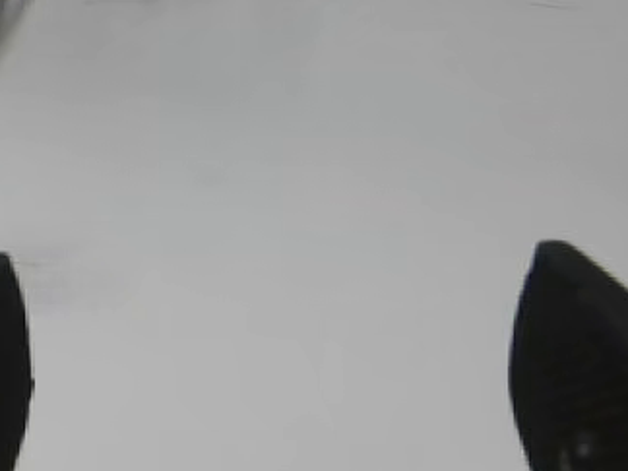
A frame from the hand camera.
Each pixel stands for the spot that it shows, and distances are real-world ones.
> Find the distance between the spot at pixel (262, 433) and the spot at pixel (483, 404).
~3.1 inches
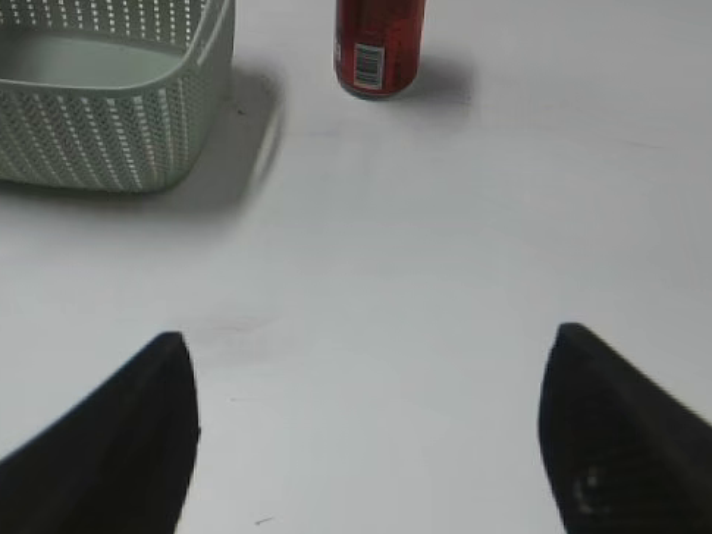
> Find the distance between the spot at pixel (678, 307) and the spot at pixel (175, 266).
~10.3 inches
